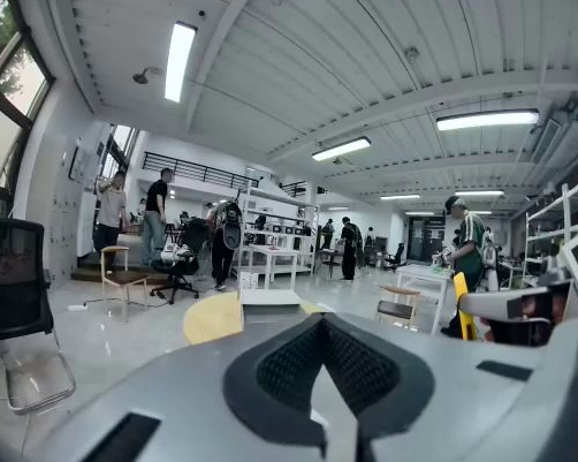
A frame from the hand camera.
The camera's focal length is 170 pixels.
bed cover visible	0.
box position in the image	(270, 300)
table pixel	(213, 320)
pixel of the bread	Not in this picture.
